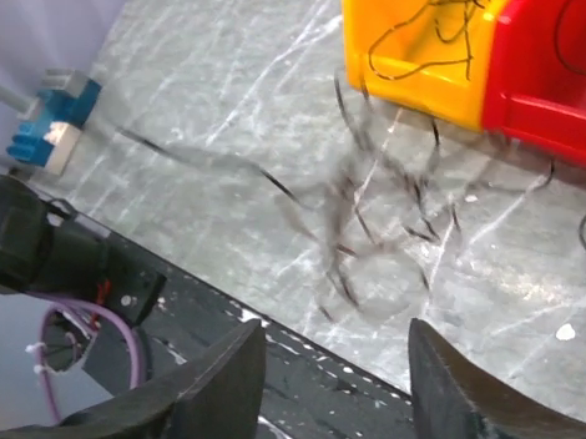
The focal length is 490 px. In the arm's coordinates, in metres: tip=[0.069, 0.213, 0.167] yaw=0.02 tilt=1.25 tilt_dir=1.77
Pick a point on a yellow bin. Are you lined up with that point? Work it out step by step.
Yellow bin: pixel (417, 30)
Where the gripper would land if lowered vertically: (482, 385)
Offset right in the picture ≈ -0.028 m
Offset up in the picture ≈ 0.275 m
Picture right, in the arm's axes = (cos(yaw), sin(yaw)) = (cos(0.02), sin(0.02)) = (1.000, 0.020)
Picture up, in the arm's axes = (-sin(yaw), cos(yaw)) = (-0.020, 1.000)
Move = offset right × picture right + offset up × picture up = -0.028 × (1.000, 0.020) + 0.275 × (-0.020, 1.000) = (-0.034, 0.274) m
New position = tip + move = (0.069, 0.213) + (-0.034, 0.274) = (0.035, 0.487) m
Distance to move = √((-0.034)² + 0.274²) = 0.276 m
Lined up (within 0.02 m)? 0.276 ≥ 0.02, so no
